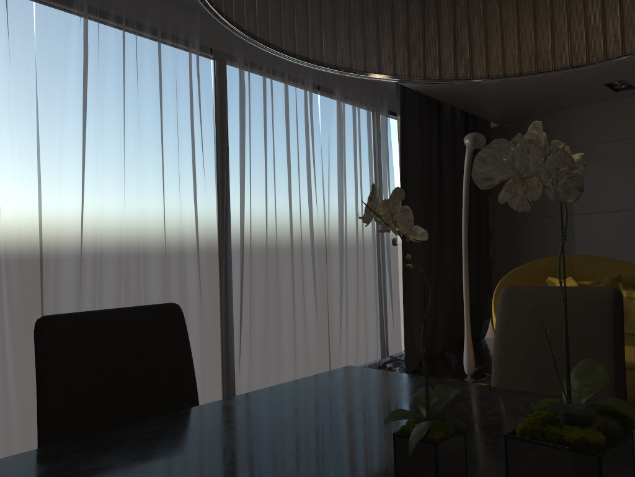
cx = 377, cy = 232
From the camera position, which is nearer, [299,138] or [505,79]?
[505,79]

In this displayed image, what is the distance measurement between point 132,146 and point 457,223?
11.5ft

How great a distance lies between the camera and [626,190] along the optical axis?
5.34 metres

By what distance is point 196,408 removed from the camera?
3.90 ft

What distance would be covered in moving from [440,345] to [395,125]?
2.30 m

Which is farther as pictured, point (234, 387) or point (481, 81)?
point (234, 387)

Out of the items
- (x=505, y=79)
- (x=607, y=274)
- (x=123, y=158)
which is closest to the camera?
(x=505, y=79)

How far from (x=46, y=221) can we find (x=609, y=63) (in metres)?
2.73

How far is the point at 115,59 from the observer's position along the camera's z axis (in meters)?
3.06

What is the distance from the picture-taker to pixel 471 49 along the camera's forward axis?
92cm

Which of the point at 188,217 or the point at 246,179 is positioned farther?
the point at 246,179

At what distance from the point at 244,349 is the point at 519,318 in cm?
257

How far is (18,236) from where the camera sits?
262 cm

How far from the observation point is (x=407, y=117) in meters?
5.06

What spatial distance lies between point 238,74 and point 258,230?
110 cm

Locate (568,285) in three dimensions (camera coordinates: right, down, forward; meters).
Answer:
(1.41, 0.38, 4.02)

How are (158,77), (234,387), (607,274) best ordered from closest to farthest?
(158,77) < (234,387) < (607,274)

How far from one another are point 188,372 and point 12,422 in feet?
5.54

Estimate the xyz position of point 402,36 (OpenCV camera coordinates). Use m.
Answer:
(0.04, -0.31, 0.85)

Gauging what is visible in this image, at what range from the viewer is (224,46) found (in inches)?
147

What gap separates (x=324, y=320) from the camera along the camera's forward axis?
14.6 feet

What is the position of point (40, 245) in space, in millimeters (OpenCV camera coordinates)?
(-1674, 62, 2710)

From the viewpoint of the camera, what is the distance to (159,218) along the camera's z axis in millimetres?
3227
